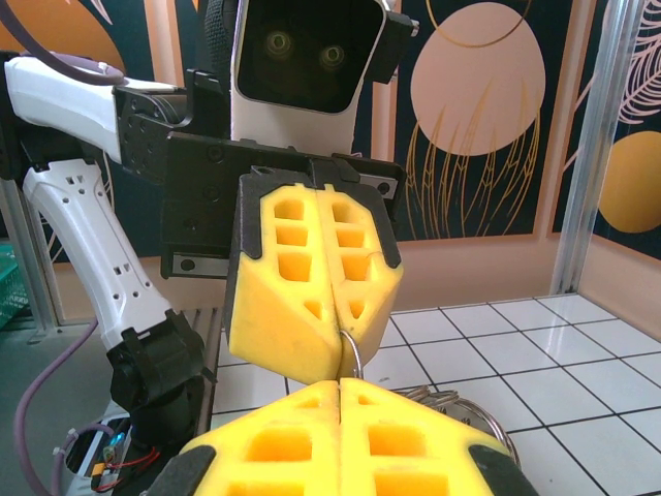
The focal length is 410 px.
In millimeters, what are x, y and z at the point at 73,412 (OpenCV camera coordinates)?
(-328, 205, 516)

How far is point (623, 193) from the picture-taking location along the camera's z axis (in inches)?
29.35

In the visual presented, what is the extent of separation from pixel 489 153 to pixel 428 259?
232mm

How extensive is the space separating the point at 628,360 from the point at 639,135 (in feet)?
1.277

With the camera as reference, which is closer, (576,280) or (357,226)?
(357,226)

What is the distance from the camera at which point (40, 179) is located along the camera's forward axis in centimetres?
38.9

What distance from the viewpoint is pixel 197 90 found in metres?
0.231

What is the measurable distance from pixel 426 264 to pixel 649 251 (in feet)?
1.256

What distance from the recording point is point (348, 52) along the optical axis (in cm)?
13.6

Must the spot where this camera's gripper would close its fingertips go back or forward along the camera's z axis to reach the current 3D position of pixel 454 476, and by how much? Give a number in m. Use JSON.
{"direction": "back", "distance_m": 0.036}

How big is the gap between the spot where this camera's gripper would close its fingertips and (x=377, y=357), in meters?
0.554

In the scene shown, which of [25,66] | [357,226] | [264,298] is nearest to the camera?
[264,298]

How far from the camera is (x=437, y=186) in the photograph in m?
0.769

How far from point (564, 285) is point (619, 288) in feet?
0.381

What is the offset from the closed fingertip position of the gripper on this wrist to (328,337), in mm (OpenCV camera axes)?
(-2, -13, 10)

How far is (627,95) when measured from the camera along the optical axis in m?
0.723

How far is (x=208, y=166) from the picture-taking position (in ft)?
0.491

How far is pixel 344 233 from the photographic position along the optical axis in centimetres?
13.3

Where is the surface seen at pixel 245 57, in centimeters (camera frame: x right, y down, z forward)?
(-2.9, -6.6, 13.7)

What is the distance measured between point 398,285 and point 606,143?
840 mm

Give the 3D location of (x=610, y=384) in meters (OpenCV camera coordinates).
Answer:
(0.388, 0.183, 0.558)

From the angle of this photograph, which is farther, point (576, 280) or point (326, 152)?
point (576, 280)

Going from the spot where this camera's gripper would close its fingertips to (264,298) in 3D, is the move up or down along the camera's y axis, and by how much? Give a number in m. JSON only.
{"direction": "up", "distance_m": 0.022}

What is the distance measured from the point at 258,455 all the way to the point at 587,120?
0.902 metres

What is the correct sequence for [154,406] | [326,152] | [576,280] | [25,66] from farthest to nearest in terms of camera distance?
[576,280]
[154,406]
[25,66]
[326,152]

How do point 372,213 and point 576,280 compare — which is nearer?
point 372,213

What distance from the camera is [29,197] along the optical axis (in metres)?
0.402
